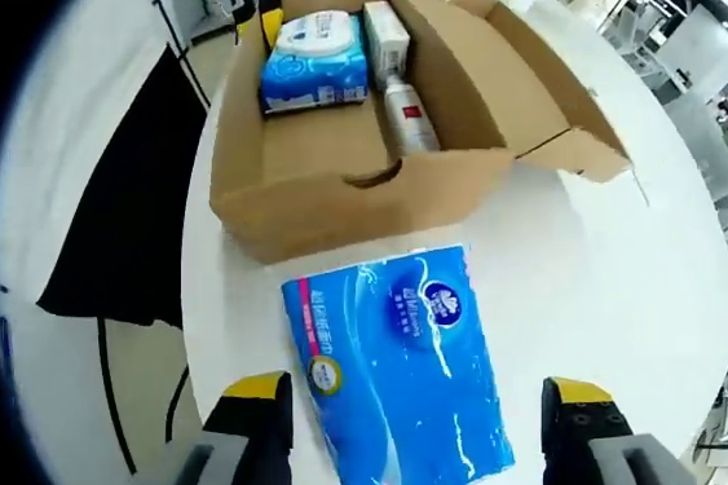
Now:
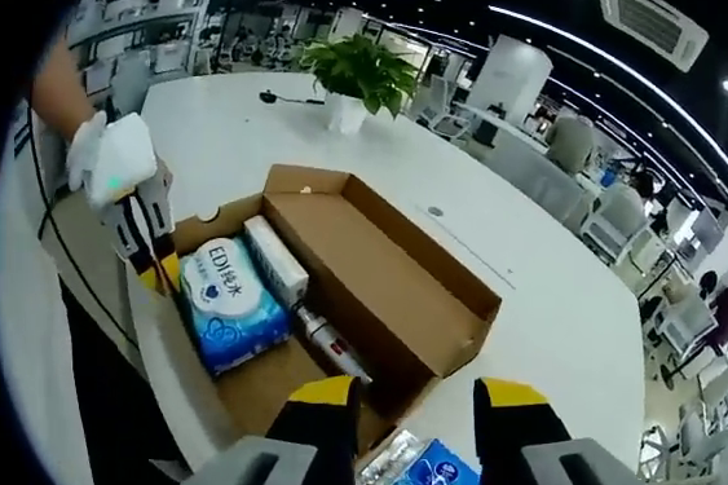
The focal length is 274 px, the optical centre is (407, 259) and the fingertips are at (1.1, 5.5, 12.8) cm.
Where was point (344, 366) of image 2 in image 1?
[405, 128]
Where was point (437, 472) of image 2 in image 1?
[426, 294]
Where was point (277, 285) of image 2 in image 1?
[373, 47]
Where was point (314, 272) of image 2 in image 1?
[417, 38]
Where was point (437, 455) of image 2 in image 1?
[445, 269]
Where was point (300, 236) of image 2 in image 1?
[419, 12]
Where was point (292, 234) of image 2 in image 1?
[411, 13]
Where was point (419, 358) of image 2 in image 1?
[498, 129]
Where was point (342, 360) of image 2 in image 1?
[406, 123]
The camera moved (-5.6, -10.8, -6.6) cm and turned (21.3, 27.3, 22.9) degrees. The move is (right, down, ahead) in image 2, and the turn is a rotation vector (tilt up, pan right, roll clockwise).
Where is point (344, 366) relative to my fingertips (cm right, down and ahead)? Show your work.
In image 1: (405, 128)
Lens distortion: small
Corrected for the turn = (405, 128) rotated by (-21.3, -27.3, -22.9) degrees = (236, 266)
Disparity in x = 236 - 344 = -108 px
Pixels from centre = 236 - 407 = -171 px
Depth = (focal length * move right - pixels from centre * move ahead) / disparity = (274 * (-5.6) - (-171) * (-6.6)) / (-108) = (-1534.4 - 1128.6) / (-108) = -2663 / (-108) = 24.7 cm
Right of the camera: about -6.1 cm
Down from the camera: about 10.4 cm
Offset = (right, down, depth) - fingertips = (-6.1, 10.4, 24.7) - (1.1, 5.5, 12.8) = (-7.2, 4.9, 11.9) cm
Between the fingers? no
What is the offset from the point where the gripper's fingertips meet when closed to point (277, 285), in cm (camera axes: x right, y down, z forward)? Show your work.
In image 1: (373, 47)
Lens distortion: too large to triangulate
Depth by eye: about 27.1 cm
Right of the camera: about -14.1 cm
Down from the camera: about 2.8 cm
Offset = (right, down, depth) - fingertips = (-14.1, 2.8, 27.1) - (1.1, 5.5, 12.8) = (-15.2, -2.7, 14.3) cm
Between the fingers? no
